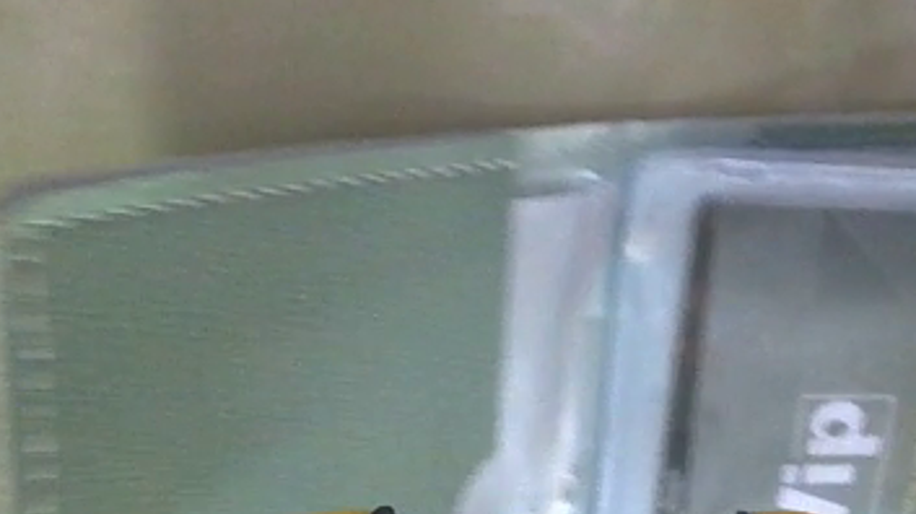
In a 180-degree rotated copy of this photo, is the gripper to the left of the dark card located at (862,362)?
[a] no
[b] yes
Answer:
a
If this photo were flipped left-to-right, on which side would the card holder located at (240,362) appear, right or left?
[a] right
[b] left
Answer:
a
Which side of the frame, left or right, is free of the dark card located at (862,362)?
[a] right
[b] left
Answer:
b
